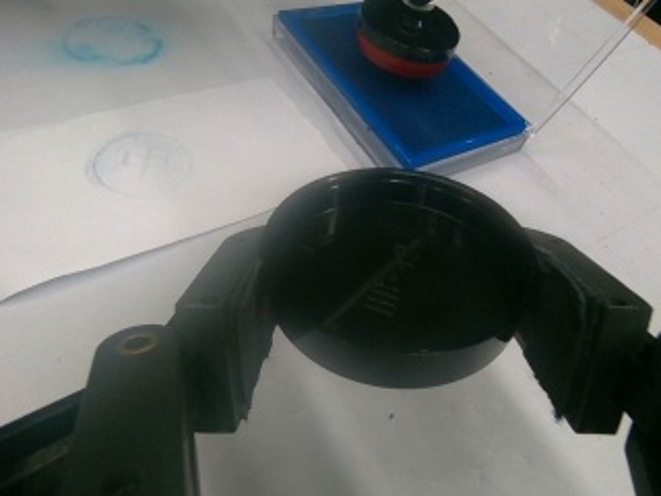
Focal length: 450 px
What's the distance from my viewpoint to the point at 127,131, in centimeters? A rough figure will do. 21 centimeters
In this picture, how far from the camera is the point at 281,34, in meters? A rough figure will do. 0.26 meters
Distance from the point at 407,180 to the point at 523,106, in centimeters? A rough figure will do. 22 centimeters
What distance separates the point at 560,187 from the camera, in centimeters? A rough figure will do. 23 centimeters
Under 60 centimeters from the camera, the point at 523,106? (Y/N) Y
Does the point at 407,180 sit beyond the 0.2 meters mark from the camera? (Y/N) N
